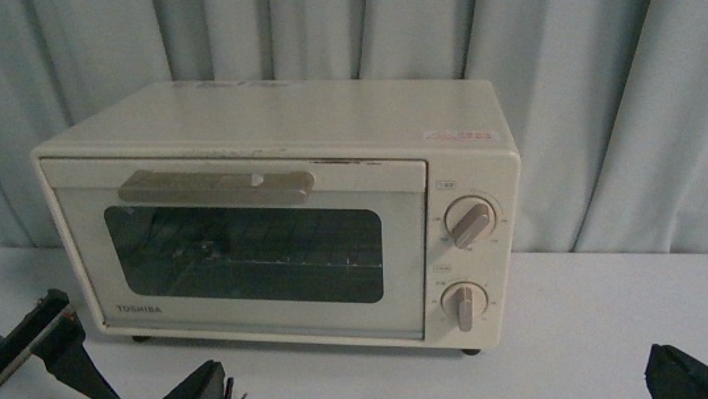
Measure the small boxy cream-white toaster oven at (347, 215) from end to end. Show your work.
Actual size ≈ 35.1 cm
Edge pixels: (53, 215), (513, 215)
Apparent size = 513 − 53 = 460 px
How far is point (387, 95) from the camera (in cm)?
47.1
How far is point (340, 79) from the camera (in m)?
0.529
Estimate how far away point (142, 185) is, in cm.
36.0
